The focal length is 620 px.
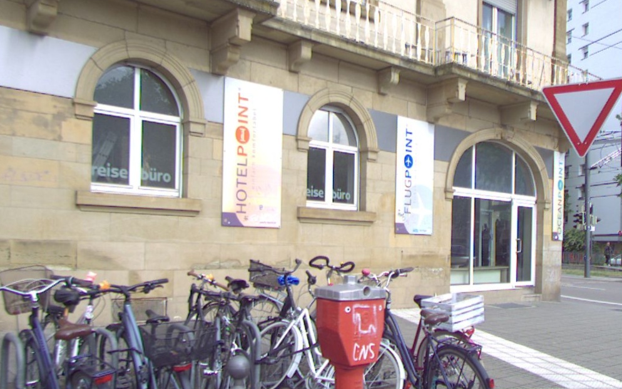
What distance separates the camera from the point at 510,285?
14.6 meters

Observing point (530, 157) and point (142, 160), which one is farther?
point (530, 157)

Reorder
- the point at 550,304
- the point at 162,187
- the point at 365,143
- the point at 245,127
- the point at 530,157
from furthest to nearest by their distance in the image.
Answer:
the point at 530,157, the point at 550,304, the point at 365,143, the point at 245,127, the point at 162,187

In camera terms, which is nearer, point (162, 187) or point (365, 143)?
point (162, 187)

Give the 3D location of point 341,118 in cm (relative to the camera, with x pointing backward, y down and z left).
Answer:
(-1151, -133, -57)

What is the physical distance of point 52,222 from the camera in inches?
319

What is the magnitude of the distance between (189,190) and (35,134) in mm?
2186

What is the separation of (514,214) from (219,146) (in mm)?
8316

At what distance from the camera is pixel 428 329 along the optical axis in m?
5.35

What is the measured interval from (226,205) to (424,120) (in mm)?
4884

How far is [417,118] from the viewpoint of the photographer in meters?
12.4

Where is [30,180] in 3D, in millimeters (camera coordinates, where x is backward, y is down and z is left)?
(-7981, -156, 3499)

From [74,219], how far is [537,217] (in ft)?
37.5

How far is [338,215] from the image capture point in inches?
431

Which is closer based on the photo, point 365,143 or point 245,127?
point 245,127

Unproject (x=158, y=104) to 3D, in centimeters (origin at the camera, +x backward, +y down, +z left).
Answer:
(-1068, -143, 254)

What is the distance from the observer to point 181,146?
9.49 metres

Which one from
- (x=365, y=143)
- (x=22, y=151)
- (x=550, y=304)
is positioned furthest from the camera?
(x=550, y=304)

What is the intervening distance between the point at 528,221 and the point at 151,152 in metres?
9.78

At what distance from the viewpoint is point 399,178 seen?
12100 millimetres

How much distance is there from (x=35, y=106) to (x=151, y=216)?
199 centimetres

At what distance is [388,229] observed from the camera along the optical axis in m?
11.9

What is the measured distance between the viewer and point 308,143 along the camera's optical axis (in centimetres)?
1113
